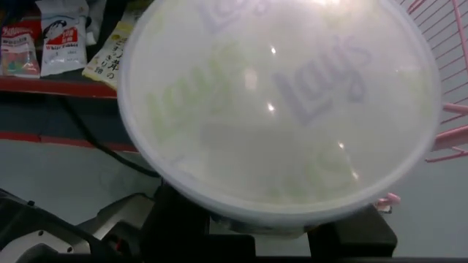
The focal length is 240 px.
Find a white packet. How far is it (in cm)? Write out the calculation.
Location: (63, 13)
Edges: (44, 38), (85, 35)
Span in pixels = sqrt((85 - 44)^2 + (38 - 35)^2) = 41 px
Actual span ≈ 11.4 cm
Depth = focal length * actual span / span in pixels = 240 * 11.4 / 41 = 66.7 cm
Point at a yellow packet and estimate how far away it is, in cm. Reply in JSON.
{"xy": [101, 69], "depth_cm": 62.9}
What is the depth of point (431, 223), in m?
0.928
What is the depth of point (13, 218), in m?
0.391
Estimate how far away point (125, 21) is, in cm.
69.2
